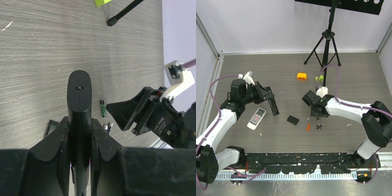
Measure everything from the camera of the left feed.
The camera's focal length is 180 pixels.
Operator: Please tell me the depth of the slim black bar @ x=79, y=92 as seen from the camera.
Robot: About 102 mm.
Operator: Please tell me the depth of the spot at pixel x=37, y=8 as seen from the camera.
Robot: About 290 mm.
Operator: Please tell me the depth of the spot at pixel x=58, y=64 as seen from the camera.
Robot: About 329 mm.
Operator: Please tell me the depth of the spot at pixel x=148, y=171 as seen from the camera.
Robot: About 32 mm.
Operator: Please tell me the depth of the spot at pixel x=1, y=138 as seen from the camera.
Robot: About 248 mm.
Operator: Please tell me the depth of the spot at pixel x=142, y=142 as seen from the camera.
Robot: About 639 mm.
